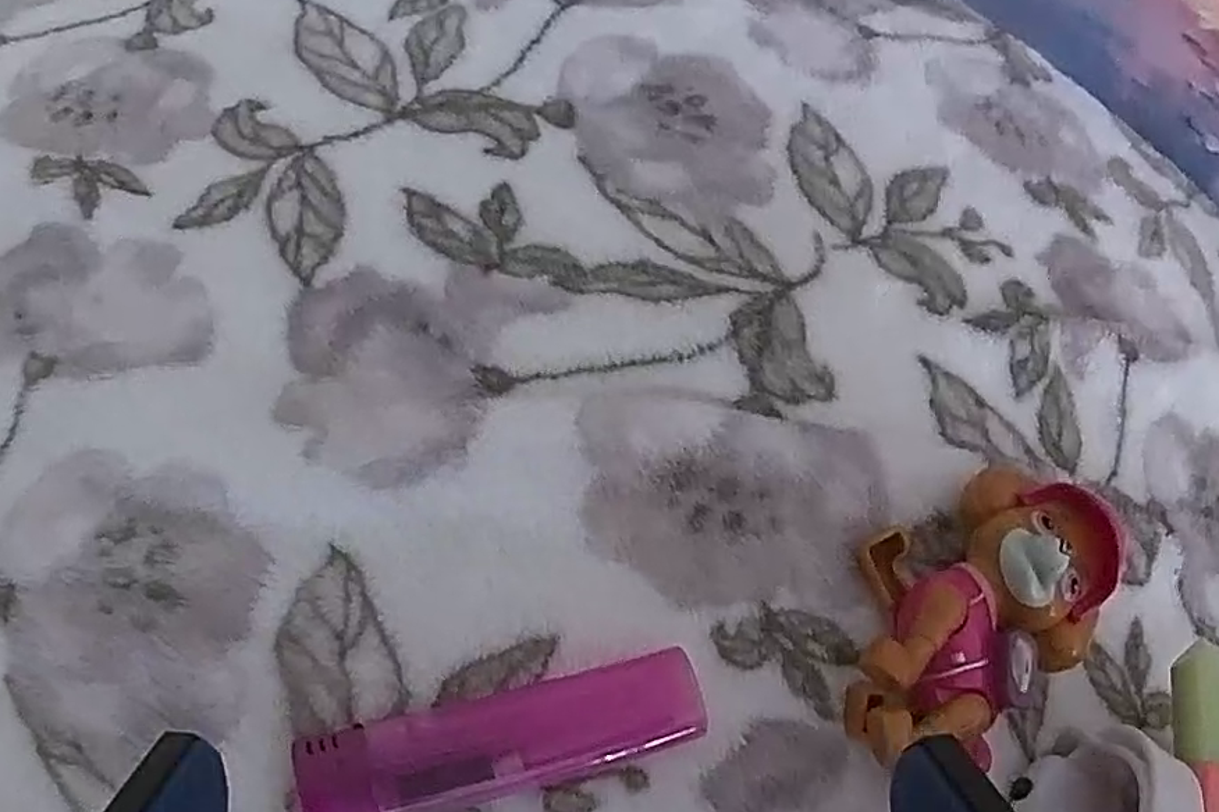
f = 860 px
To push the pup figurine at pixel (990, 623) away from the pink lighter at pixel (503, 762), which side of the pup figurine at pixel (990, 623) does my hand go on, left or right, from the camera's view? Return JSON. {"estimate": "left"}
If the pup figurine at pixel (990, 623) and the pink lighter at pixel (503, 762) traded places in a tray, with the pup figurine at pixel (990, 623) moving to where the pink lighter at pixel (503, 762) is, which way in the image would the pup figurine at pixel (990, 623) move, right or left? Return JSON. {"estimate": "left"}
If the photo were read like a map with north at the top, which of the pup figurine at pixel (990, 623) or the pink lighter at pixel (503, 762) would be further south? Return JSON. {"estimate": "the pink lighter"}
In a coordinate system for this image where y increases upward, would the pink lighter at pixel (503, 762) get a higher y value than the pup figurine at pixel (990, 623)? Return JSON. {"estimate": "no"}
